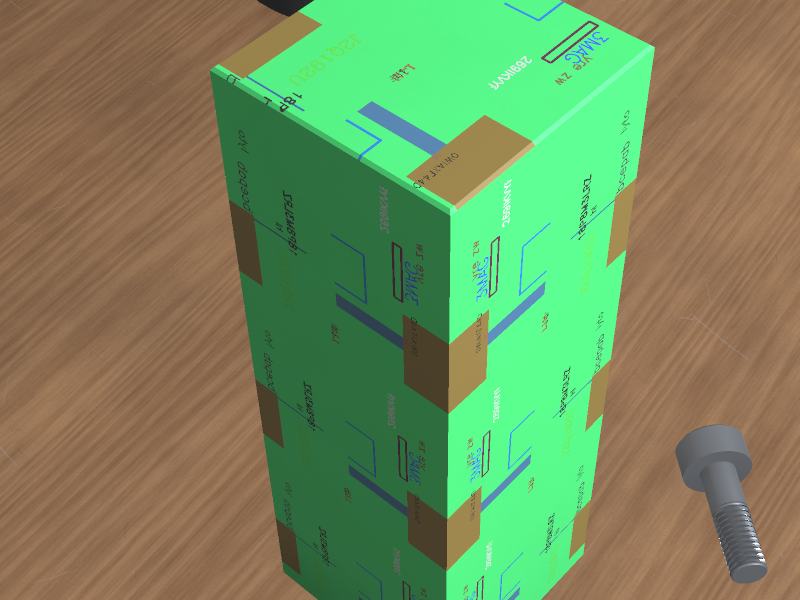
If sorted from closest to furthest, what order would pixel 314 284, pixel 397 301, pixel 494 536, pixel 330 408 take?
pixel 397 301 < pixel 314 284 < pixel 330 408 < pixel 494 536

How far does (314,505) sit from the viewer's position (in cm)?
41.4

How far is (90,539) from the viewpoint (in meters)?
0.47

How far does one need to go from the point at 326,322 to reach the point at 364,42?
6.8 cm

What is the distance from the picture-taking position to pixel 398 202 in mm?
291

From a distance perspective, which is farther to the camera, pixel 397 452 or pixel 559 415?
pixel 559 415

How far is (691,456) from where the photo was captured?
0.47 metres

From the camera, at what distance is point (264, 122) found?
12.15 inches

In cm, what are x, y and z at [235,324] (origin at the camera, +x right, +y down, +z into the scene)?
(-6.1, 0.9, 53.5)

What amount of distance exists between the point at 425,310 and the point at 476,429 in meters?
0.05

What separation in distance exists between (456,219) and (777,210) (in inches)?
12.50

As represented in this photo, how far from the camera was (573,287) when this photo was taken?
0.35 metres

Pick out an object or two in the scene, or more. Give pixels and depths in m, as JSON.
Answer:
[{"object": "bolt", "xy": [720, 479], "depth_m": 0.465}]

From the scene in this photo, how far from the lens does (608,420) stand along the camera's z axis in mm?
503

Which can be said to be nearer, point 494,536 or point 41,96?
point 494,536

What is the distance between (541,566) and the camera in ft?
1.44

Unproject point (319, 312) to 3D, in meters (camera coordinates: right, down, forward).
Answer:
(-0.019, 0.003, 0.342)

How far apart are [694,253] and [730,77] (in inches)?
4.24
